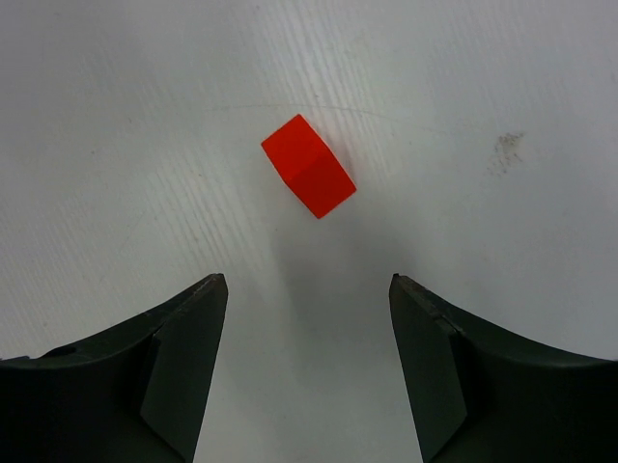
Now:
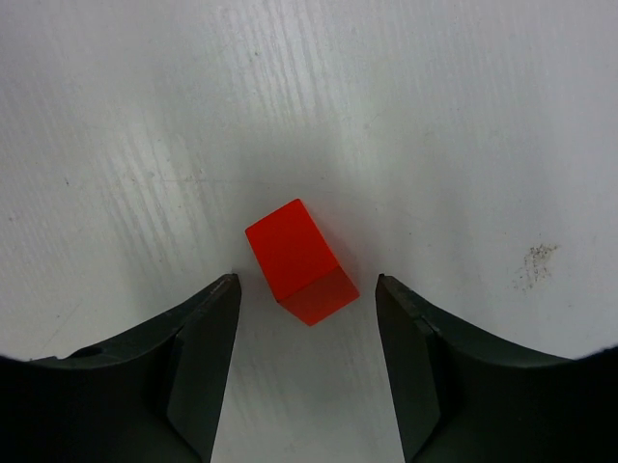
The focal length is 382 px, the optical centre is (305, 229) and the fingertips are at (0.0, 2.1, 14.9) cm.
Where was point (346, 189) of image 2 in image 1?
[336, 102]
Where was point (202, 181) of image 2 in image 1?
[221, 109]
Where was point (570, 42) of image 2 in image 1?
out of view
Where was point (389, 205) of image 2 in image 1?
[372, 112]
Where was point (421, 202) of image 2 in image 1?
[398, 107]
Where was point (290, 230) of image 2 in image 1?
[295, 139]
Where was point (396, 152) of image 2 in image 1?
[372, 69]
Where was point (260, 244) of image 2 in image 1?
[273, 152]
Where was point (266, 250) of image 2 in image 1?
[277, 152]
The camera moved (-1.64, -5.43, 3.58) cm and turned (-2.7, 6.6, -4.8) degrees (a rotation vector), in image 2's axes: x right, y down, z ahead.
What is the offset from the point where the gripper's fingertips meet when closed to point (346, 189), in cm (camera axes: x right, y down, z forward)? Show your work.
In image 1: (336, 102)
Lens distortion: small
With the camera's turn undone = (336, 102) rotated by (2.7, -6.6, 4.8) degrees = (304, 84)
Shift in y = 84 - 189 = -105 px
Pixels from centre = 84 - 229 = -145 px
Depth = (focal length × move down - pixels from centre × move ahead) / shift = (382 × (-5.43) - (-145) × 3.58) / (-105) = (-2074.26 - (-519.1)) / (-105) = -1555.16 / (-105) = 14.8 cm
Right of the camera = (x - centre x) × depth / focal length = (346 - 305) × 14.8 / 382 = 1.6 cm
Down from the camera = (y - centre y) × depth / focal length = (189 - 229) × 14.8 / 382 = -1.5 cm
From the fingertips = (right, down, depth) - fingertips = (1.6, -1.5, 14.8) - (0.0, 2.1, 14.9) = (1.6, -3.6, -0.1) cm
Would the fingertips close on that exact spot? no
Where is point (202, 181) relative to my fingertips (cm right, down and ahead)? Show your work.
In image 1: (221, 109)
Lens distortion: small
With the camera's turn undone = (221, 109) rotated by (2.7, -6.6, 4.8) degrees = (183, 76)
Shift in y = 76 - 181 = -105 px
Pixels from centre = 76 - 229 = -153 px
Depth = (focal length × move down - pixels from centre × move ahead) / shift = (382 × (-5.43) - (-153) × 3.58) / (-105) = (-2074.26 - (-547.74)) / (-105) = -1526.52 / (-105) = 14.5 cm
Right of the camera = (x - centre x) × depth / focal length = (202 - 305) × 14.5 / 382 = -3.9 cm
Down from the camera = (y - centre y) × depth / focal length = (181 - 229) × 14.5 / 382 = -1.8 cm
From the fingertips = (right, down, depth) - fingertips = (-3.9, -1.8, 14.5) - (0.0, 2.1, 14.9) = (-3.9, -3.9, -0.4) cm
Would the fingertips close on that exact spot? no
